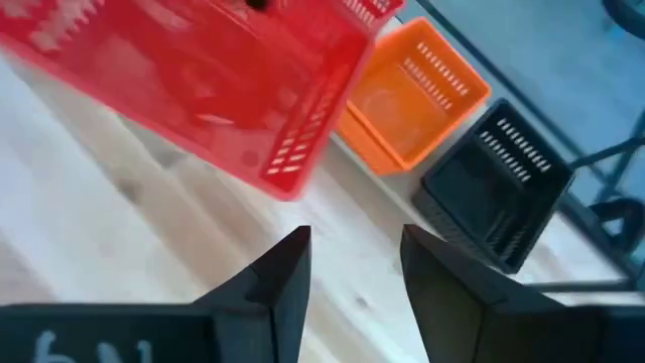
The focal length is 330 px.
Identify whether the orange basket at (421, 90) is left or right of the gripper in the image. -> right
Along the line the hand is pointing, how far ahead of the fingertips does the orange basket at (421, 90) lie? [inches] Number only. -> 11.8
